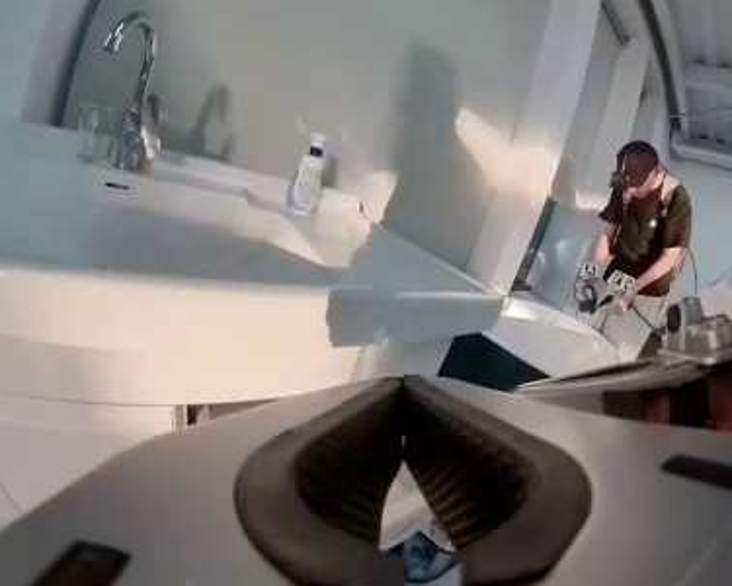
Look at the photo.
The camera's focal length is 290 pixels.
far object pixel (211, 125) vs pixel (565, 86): Pixel (565, 86)
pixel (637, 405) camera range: 10.4 centimetres
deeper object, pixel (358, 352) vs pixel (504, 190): Pixel (504, 190)
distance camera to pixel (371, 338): 26.9 centimetres
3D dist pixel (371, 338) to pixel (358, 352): 6.3 centimetres
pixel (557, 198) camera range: 145.1 centimetres
